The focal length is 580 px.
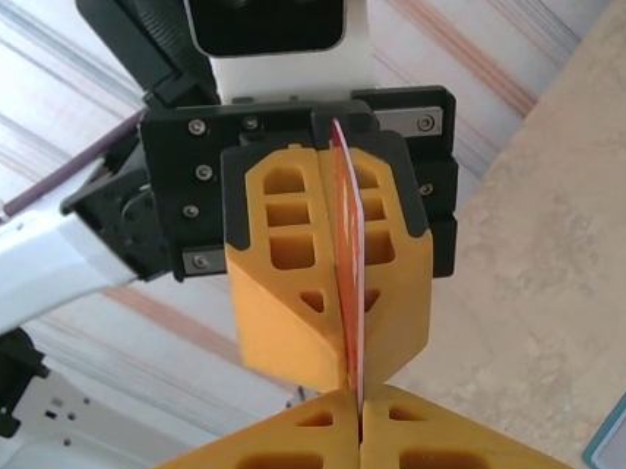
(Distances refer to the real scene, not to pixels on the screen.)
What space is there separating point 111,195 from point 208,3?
0.478 feet

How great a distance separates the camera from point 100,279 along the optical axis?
314mm

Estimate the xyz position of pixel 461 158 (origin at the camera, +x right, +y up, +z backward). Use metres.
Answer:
(0.207, 0.106, -0.783)

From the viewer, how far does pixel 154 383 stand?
82.1cm

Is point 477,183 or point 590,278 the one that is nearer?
point 590,278

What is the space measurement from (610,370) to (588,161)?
0.785ft

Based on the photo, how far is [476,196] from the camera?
727mm

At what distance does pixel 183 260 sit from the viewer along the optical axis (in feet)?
0.669

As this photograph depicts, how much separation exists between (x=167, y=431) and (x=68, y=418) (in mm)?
439

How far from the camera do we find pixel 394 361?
0.131 metres

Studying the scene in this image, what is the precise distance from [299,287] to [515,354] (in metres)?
0.447

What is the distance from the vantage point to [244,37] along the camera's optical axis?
163 mm

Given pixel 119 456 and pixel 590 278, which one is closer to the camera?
pixel 119 456

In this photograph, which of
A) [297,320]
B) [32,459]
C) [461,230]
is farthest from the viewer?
[461,230]

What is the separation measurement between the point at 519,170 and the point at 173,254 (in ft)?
1.846

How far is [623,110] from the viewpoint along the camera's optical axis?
1.861ft

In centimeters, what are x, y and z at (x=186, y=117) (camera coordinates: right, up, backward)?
(-3.7, 3.5, -17.3)

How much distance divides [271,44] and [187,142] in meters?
0.039

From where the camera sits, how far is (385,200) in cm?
14.7

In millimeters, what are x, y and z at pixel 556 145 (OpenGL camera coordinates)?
(279, 102, -635)

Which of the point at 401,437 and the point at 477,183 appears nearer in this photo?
the point at 401,437

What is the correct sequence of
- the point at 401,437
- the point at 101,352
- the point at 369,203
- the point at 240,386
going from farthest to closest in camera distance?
the point at 240,386, the point at 101,352, the point at 369,203, the point at 401,437

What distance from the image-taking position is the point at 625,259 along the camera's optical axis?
0.467 metres
